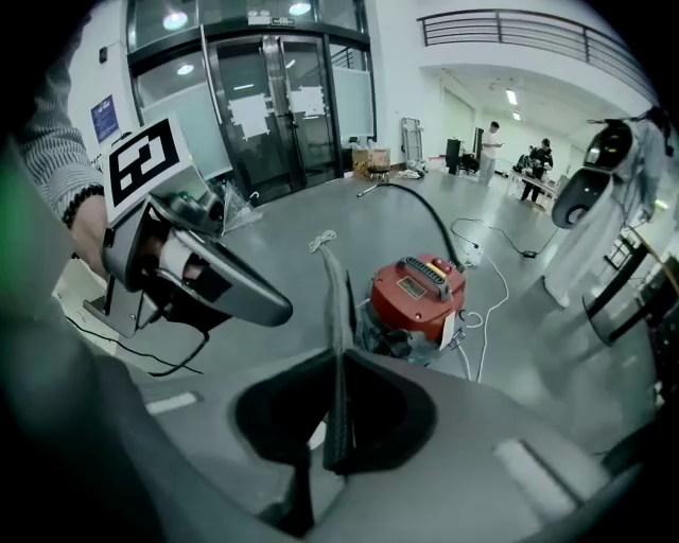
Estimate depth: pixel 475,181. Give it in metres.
About 2.42 metres.
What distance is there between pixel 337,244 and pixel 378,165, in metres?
About 1.96 metres.
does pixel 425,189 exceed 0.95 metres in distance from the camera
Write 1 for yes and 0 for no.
1
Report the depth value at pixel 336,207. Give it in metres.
About 1.74 metres.
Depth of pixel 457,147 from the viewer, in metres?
About 3.02 metres.
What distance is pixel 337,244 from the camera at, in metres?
About 1.23 metres.
